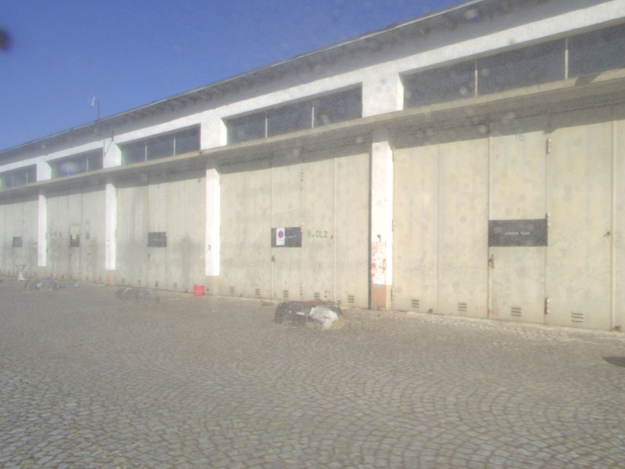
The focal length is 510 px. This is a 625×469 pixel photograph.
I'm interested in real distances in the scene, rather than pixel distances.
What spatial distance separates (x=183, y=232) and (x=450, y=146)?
9.30m

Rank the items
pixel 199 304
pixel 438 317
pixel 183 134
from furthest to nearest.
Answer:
1. pixel 183 134
2. pixel 199 304
3. pixel 438 317

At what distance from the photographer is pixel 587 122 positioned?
25.7 feet

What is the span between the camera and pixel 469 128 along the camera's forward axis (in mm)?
9377

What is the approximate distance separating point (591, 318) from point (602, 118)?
3121 millimetres

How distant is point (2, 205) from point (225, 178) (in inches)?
697

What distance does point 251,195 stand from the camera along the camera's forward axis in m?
13.9

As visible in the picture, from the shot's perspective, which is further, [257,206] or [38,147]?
[38,147]

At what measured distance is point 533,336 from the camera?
7.66 m

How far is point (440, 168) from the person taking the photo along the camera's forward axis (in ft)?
32.1

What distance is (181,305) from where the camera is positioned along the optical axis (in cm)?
1275

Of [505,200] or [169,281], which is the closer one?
[505,200]

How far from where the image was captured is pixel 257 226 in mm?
13636

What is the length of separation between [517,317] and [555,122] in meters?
3.33

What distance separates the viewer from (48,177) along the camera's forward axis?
75.6 feet

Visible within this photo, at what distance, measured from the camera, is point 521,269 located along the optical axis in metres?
8.57

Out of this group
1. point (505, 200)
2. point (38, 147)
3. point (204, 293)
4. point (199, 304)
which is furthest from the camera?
point (38, 147)

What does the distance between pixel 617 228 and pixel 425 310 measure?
3.87 metres

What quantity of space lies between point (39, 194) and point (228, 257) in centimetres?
1366

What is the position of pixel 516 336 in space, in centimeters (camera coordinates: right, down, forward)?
(322, 155, 761)

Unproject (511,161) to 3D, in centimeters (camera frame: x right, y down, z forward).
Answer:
(358, -126, 876)

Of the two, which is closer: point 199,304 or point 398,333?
point 398,333

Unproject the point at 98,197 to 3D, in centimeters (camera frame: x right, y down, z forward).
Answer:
(-786, -131, 2015)
